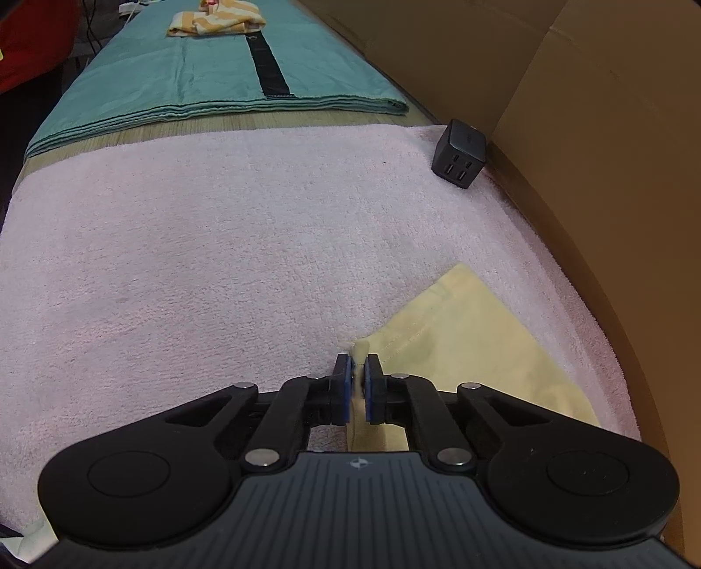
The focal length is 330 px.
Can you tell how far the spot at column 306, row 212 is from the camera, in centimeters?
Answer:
Somewhere near 21.5 centimeters.
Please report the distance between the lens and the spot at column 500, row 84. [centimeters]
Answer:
That's 26.3 centimeters.
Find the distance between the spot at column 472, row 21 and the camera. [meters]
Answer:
Somewhere near 0.258 meters.
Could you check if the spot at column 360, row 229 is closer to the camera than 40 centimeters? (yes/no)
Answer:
Yes.
